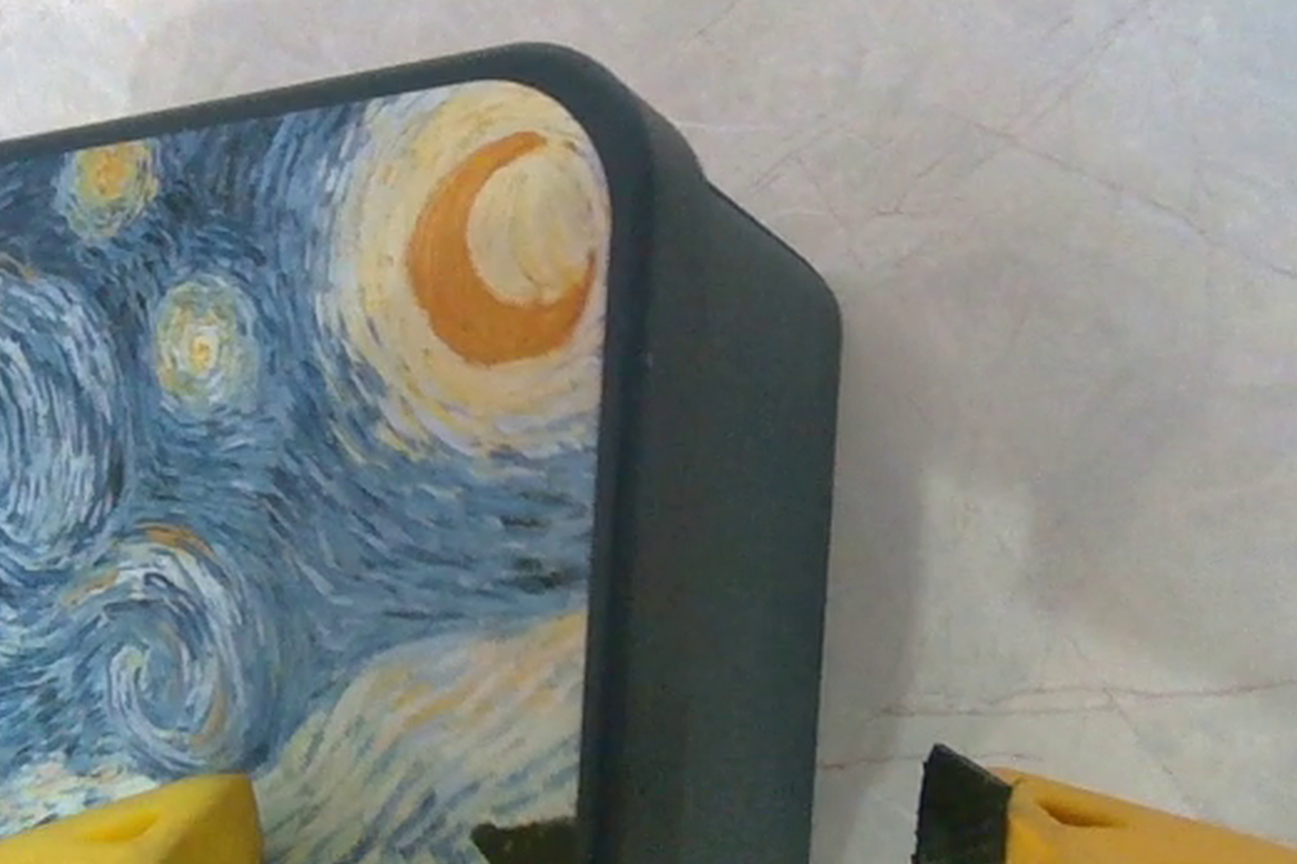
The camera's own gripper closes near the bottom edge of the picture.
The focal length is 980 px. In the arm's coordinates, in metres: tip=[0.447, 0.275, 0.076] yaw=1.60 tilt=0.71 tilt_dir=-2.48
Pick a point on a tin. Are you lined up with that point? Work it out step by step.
Tin: pixel (173, 481)
Spot straight below the gripper: (778, 725)
Error right in the picture ≈ -0.042 m
Error up in the picture ≈ 0.033 m
Picture right, in the arm's axes = (cos(yaw), sin(yaw)) = (cos(1.60), sin(1.60)) = (-0.029, 1.000)
Picture up, in the arm's axes = (-sin(yaw), cos(yaw)) = (-1.000, -0.029)
Move = error right · picture right + error up · picture up = -0.042 · (-0.029, 1.000) + 0.033 · (-1.000, -0.029) = (-0.032, -0.043) m
Target = tip + move = (0.447, 0.275) + (-0.032, -0.043) = (0.415, 0.232) m
Distance to move = √((-0.032)² + (-0.043)²) = 0.054 m
Lined up (within 0.02 m)? 0.054 ≥ 0.02, so no
